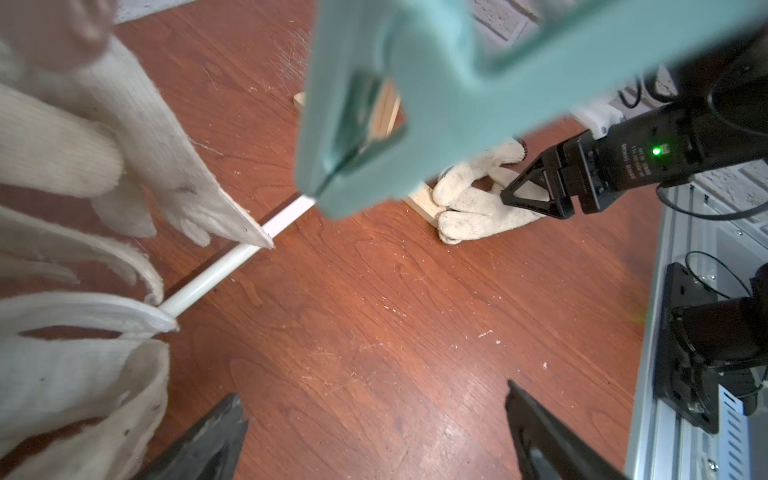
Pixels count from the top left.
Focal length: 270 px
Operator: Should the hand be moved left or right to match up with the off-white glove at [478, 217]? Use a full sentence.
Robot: Relative to the end effector, the off-white glove at [478, 217] falls on the right.
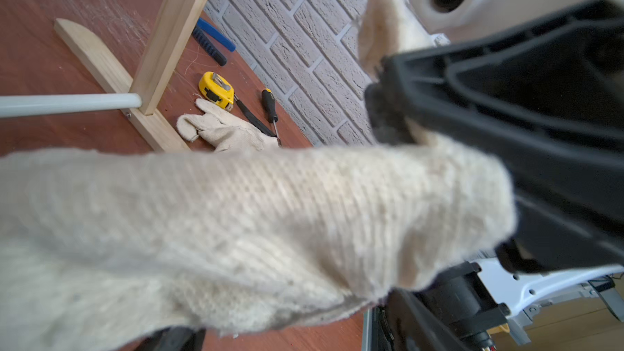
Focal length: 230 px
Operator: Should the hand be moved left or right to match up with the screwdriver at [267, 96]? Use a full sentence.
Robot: Relative to the end effector, the screwdriver at [267, 96] falls on the left.
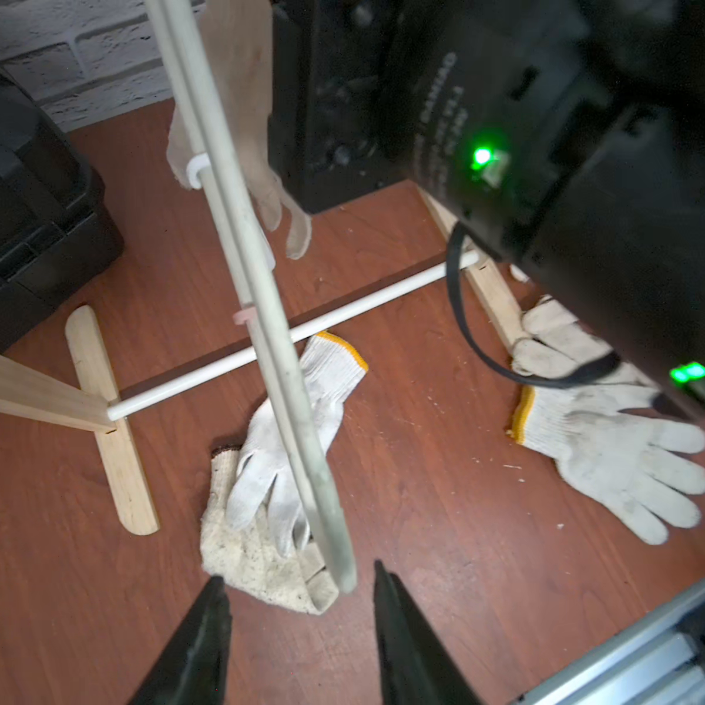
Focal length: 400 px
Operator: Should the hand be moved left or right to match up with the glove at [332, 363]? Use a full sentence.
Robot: Relative to the end effector, the glove at [332, 363] falls on the right.
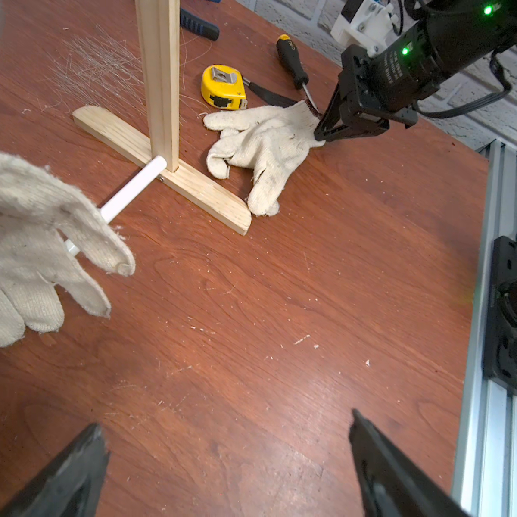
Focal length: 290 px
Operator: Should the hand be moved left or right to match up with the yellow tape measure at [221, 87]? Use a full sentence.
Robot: Relative to the end effector, the yellow tape measure at [221, 87] falls on the left.
